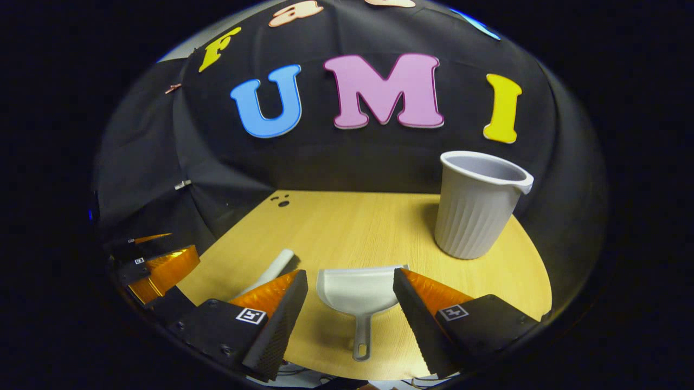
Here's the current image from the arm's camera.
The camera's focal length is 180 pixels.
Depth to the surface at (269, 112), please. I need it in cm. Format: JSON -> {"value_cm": 38.7}
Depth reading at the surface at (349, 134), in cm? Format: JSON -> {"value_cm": 40.6}
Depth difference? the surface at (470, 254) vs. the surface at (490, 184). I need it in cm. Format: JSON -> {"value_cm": 8.5}
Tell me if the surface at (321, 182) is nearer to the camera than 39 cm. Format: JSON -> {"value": false}
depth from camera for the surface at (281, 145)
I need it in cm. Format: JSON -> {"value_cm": 45.3}
